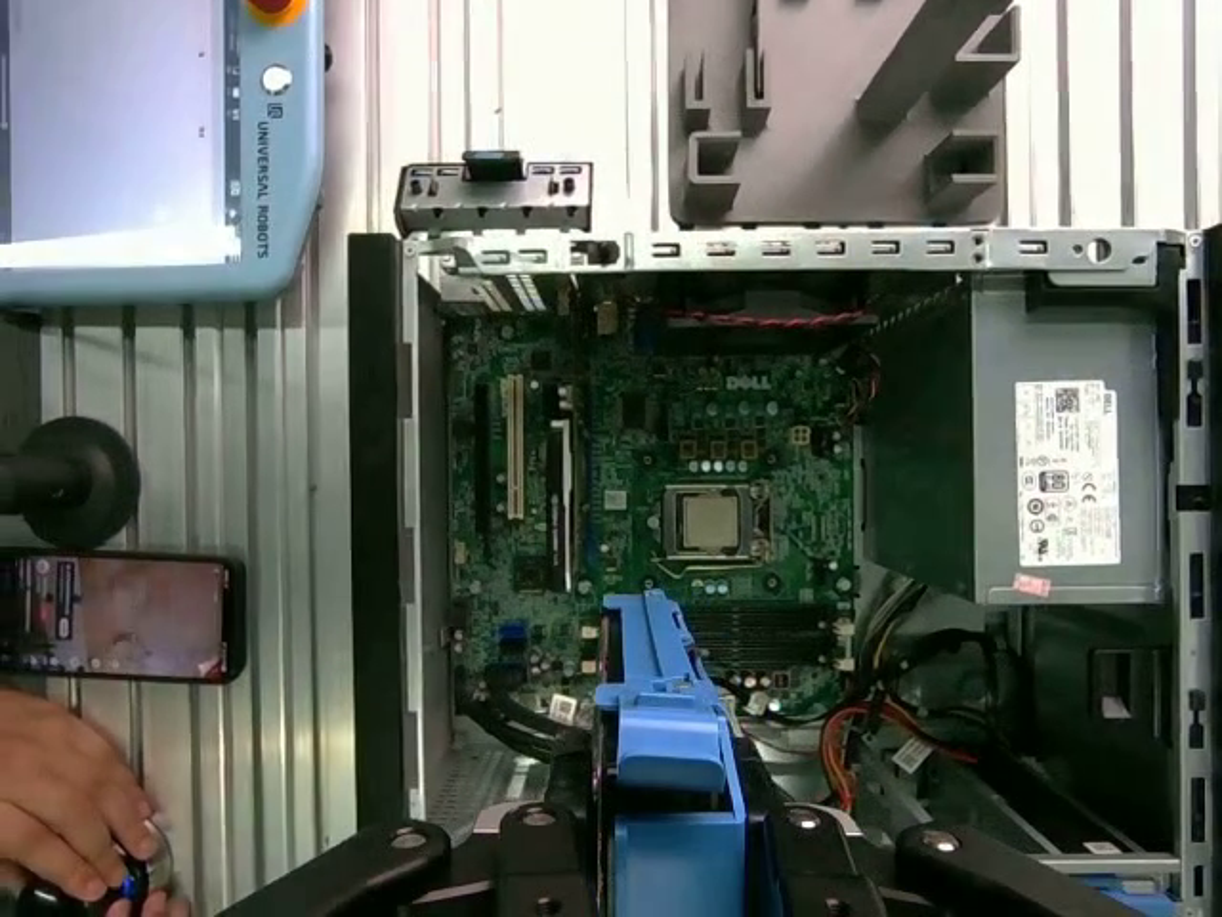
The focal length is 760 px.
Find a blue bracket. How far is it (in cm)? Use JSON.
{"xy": [680, 860], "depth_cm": 11.7}
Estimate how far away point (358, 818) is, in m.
0.302
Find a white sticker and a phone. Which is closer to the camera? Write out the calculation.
White sticker: at (1062, 419), depth ≈ 31.4 cm
Phone: at (100, 612), depth ≈ 46.6 cm
Compare the depths: 31.4 < 46.6
Closer to the camera: white sticker
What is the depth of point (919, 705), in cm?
45.9
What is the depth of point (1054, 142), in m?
0.473
